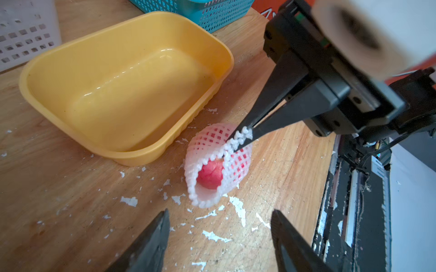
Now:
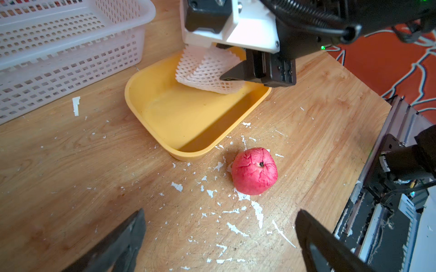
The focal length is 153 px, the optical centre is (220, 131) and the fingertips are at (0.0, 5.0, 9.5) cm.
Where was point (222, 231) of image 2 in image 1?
[197, 244]
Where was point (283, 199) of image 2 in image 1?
[264, 186]
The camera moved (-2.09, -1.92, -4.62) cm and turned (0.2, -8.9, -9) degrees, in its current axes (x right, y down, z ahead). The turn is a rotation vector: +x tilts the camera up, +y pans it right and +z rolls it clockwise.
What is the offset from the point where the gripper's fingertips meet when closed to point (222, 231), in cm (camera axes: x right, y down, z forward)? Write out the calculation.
Same point in image 1: (197, 244)
Lens distortion: small
Without the rotation = (197, 244) rotated by (-0.2, 8.9, 9) degrees = (204, 240)
Disparity in x = 204 - 222 = -18 px
Pixels from centre = 204 - 220 = -16 px
Depth = (focal length * move right - pixels from centre * move ahead) / disparity = (153 * (-2.09) - (-16) * (-4.62)) / (-18) = (-319.77 - 73.92) / (-18) = -393.69 / (-18) = 21.9 cm
Right of the camera ≈ 0.3 cm
Down from the camera ≈ 13.5 cm
From the fingertips = (right, down, depth) - fingertips = (0.3, 13.5, 21.9) - (0.0, 5.0, 9.5) = (0.3, 8.5, 12.4) cm
Between the fingers? no
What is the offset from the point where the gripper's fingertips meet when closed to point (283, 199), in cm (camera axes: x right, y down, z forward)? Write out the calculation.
Same point in image 1: (264, 186)
Lens distortion: small
Without the rotation = (264, 186) rotated by (-0.2, 8.9, 9) degrees = (281, 198)
Disparity in x = 281 - 283 = -2 px, too small to triangulate
Depth by eye ≈ 27.1 cm
Right of the camera ≈ 11.1 cm
Down from the camera ≈ 11.3 cm
From the fingertips = (right, down, depth) - fingertips = (11.1, 11.3, 27.1) - (0.0, 5.0, 9.5) = (11.1, 6.3, 17.6) cm
Between the fingers? no
